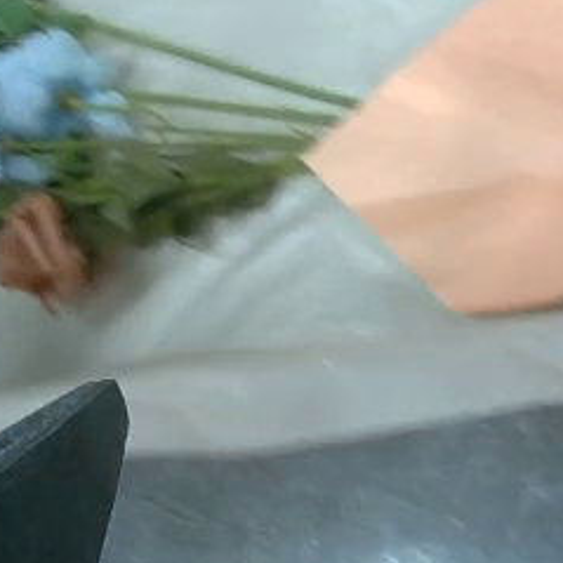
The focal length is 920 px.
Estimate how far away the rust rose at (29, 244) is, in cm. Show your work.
Actual size ≈ 4.9 cm
Edges: (12, 209), (58, 302)
Size in pixels = √((58 - 12)² + (302 - 209)²) = 104 px
Distance = focal length · actual size / size in pixels = 920 · 4.9 / 104 = 43.3 cm
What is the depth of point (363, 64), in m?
0.46
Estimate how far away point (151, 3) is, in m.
0.52
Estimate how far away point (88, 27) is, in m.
0.52
